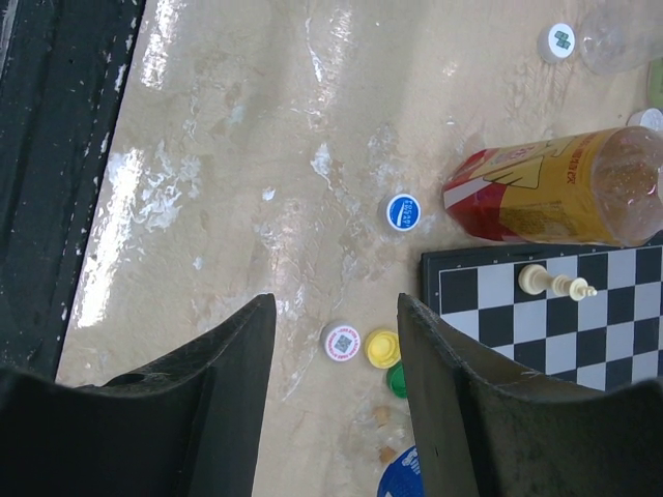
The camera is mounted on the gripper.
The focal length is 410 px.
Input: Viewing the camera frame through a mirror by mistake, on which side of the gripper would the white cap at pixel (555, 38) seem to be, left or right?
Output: left
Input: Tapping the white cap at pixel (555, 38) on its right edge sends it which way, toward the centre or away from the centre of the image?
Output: toward the centre
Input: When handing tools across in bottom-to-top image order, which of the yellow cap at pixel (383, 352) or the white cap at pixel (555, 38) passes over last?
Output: the white cap
